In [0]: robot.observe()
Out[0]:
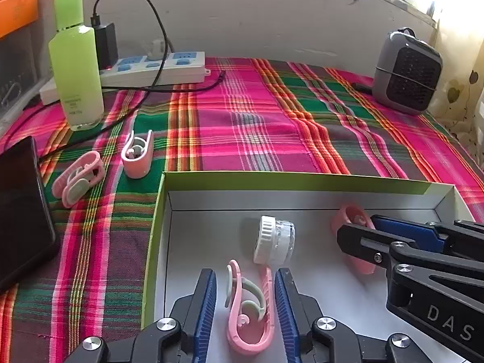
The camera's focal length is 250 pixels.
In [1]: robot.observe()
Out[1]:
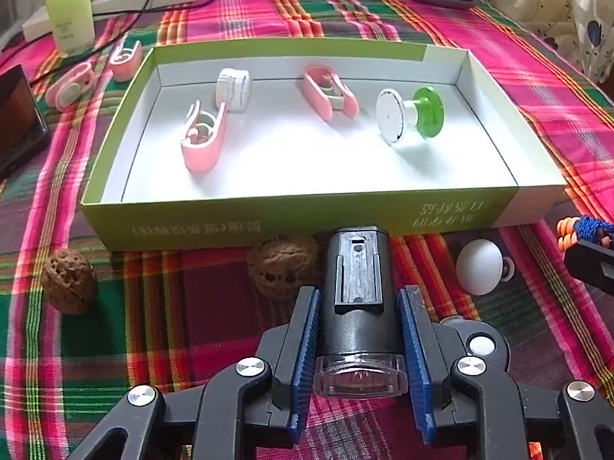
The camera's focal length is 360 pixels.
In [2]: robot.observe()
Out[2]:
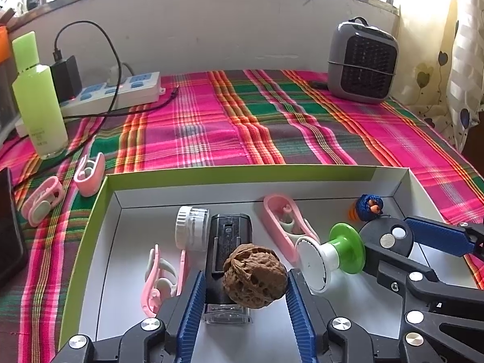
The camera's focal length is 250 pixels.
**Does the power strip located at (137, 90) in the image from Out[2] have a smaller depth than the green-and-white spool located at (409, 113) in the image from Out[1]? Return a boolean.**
False

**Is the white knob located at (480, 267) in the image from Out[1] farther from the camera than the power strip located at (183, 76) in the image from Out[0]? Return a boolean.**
False

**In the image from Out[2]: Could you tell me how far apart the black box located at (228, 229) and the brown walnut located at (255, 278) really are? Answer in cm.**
5.0 centimetres

